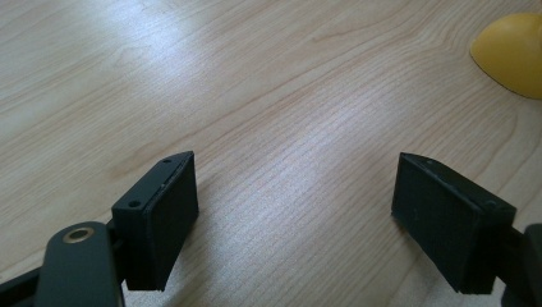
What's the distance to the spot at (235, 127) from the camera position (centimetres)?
Around 12.1 centimeters.

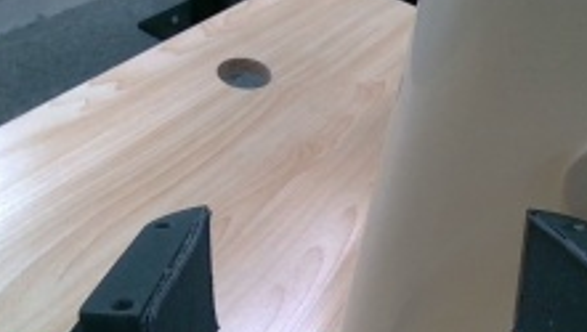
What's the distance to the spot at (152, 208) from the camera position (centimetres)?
Around 39.8 centimeters.

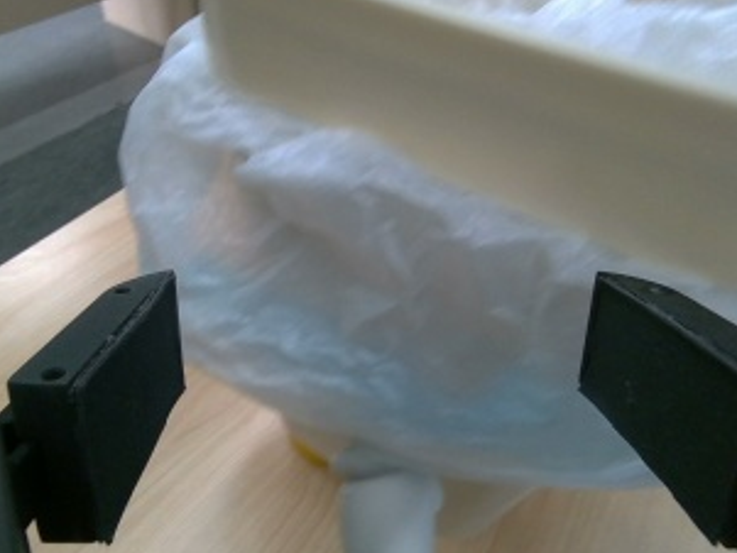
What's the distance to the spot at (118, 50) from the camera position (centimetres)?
Around 201.4 centimeters.

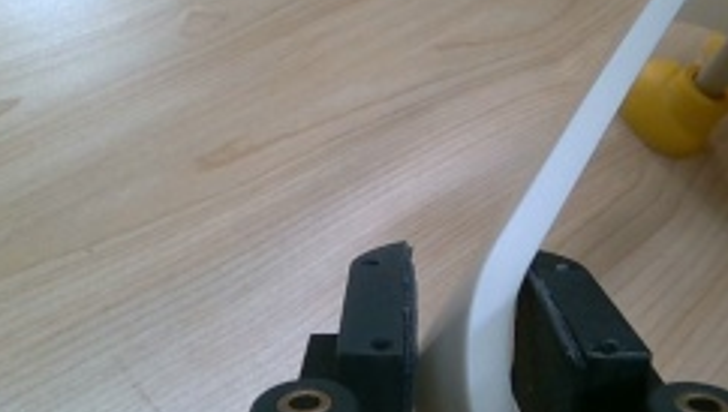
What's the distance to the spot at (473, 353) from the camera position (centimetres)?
Around 8.3 centimeters.

